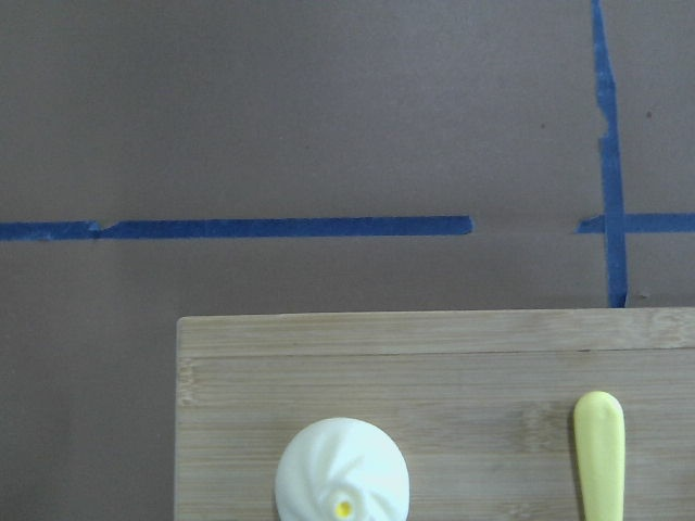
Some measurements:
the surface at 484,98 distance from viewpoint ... 266 mm
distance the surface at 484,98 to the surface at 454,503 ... 202 mm
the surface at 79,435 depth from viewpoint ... 256 mm
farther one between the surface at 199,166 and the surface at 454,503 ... the surface at 199,166
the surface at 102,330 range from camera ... 261 mm
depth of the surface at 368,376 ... 238 mm
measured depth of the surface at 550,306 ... 254 mm
